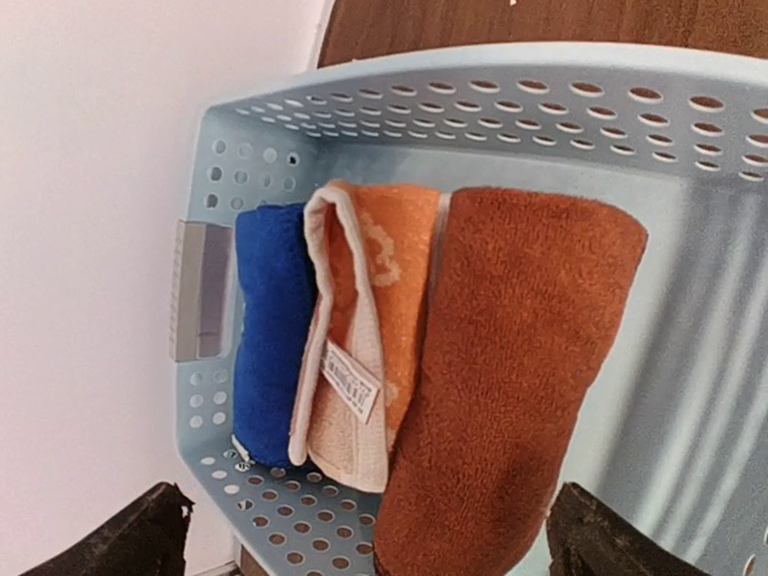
If this photo were printed on thin paper and viewed from the back against a light, which side would the rust-brown terry cloth towel at pixel column 537, row 268 be on, left or right? left
Which half of the photo should I crop off to remove the part of the rust-brown terry cloth towel at pixel column 537, row 268, right or left? right
